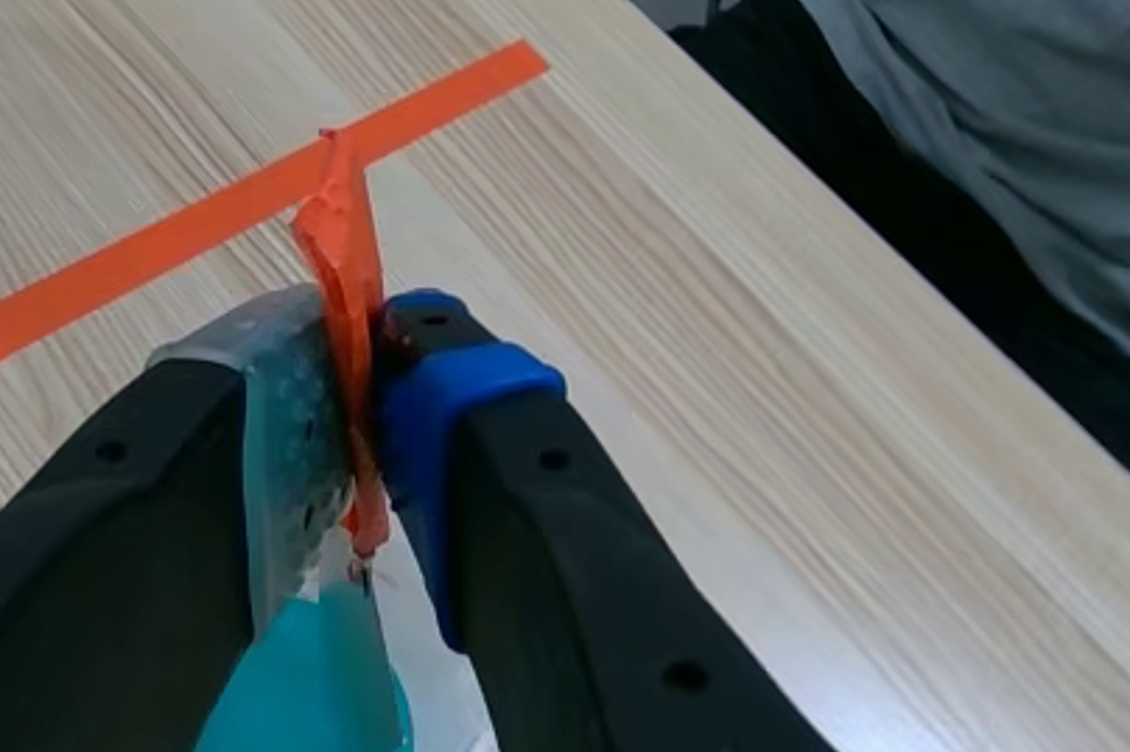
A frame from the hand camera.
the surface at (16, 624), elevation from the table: 0.266 m
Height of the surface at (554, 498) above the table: 0.264 m
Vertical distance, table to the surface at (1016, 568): 0.000 m
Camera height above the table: 0.340 m
